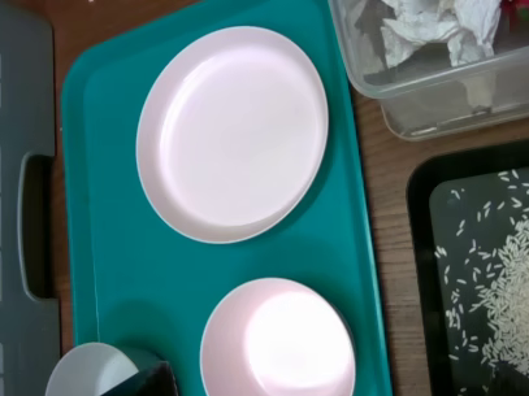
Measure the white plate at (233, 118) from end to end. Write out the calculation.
Real span ~ 18.3 cm
Edges: (232, 27), (232, 240)
Span in the image = 240 - 27 = 213 px
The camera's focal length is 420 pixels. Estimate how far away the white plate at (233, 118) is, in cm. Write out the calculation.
Distance from the camera = focal length * real span / span in the image = 420 * 18.3 / 213 = 36.1 cm
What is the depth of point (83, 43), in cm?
45.5
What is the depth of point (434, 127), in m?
0.308
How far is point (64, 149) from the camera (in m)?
0.426
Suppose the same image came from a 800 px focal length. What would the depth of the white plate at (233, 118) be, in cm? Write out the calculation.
Distance from the camera = focal length * real span / span in the image = 800 * 18.3 / 213 = 68.7 cm
